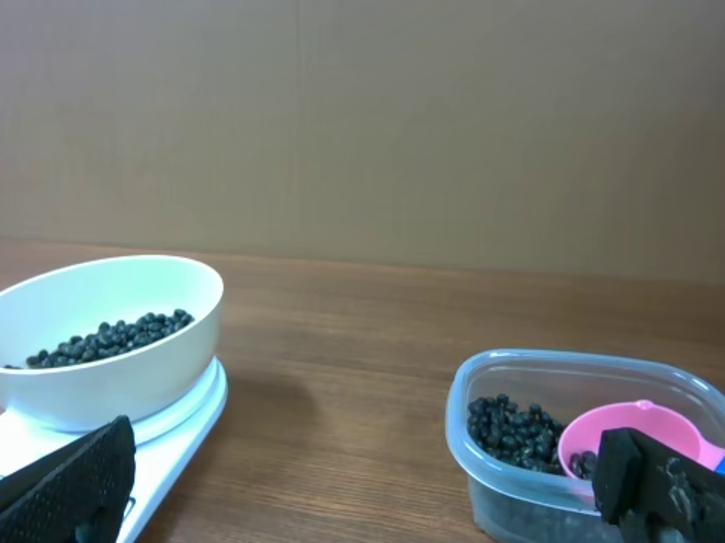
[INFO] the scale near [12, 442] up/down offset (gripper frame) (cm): 17 down
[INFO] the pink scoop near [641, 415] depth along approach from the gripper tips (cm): 15
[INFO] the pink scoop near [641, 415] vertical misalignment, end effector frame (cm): 12 down
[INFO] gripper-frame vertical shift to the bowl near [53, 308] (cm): 12 down
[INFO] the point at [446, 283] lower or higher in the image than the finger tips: higher
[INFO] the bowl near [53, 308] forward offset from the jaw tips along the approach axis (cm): 26
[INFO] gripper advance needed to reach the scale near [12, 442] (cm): 17
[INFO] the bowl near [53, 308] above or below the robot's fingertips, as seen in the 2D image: above
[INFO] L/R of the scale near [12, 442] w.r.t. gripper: left
